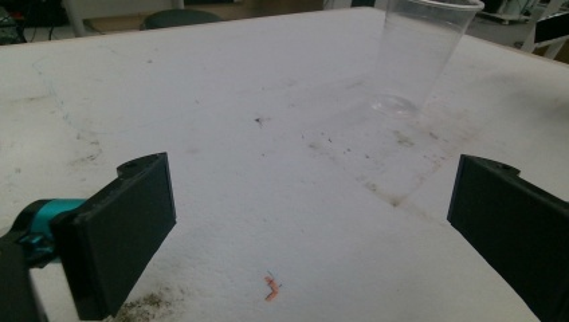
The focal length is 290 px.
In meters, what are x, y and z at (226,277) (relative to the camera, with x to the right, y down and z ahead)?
(-0.025, 0.052, 0.128)

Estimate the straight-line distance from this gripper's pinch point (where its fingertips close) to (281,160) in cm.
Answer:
8.3

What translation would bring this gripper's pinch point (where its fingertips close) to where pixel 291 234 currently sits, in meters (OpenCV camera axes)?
(-0.006, 0.031, 0.037)

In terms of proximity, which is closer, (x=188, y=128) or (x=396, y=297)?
(x=396, y=297)

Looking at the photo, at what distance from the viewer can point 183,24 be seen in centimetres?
109.1

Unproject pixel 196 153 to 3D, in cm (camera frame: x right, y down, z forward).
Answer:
(-5.7, -0.4, 19.1)

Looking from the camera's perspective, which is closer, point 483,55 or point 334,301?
point 334,301

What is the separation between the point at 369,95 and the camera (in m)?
0.288

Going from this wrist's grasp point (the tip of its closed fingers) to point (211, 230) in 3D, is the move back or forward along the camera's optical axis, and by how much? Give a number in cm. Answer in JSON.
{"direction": "forward", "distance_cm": 3.3}

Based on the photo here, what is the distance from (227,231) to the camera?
0.481ft

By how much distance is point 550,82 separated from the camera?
15.12 inches

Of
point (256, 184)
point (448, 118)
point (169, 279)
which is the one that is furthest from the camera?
point (448, 118)

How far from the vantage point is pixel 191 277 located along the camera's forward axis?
0.126 metres

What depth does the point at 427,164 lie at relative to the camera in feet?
0.683

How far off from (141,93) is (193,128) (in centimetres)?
7.2

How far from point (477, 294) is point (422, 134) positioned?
137 mm

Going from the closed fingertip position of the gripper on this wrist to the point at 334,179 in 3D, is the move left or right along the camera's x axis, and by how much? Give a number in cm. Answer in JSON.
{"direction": "right", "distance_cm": 2.2}

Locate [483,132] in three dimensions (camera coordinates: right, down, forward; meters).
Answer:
(0.178, -0.024, 0.256)

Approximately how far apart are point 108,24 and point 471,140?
1.835m

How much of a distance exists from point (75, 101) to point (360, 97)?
0.244m

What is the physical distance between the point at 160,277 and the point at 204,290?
20mm

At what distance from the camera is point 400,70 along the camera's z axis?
24.6 centimetres

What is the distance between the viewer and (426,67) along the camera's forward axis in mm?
237

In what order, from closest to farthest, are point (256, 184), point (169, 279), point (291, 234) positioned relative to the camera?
point (169, 279) < point (291, 234) < point (256, 184)

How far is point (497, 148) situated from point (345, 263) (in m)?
0.185

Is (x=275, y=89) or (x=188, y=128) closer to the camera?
(x=188, y=128)

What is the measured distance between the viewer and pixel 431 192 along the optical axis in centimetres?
18.5
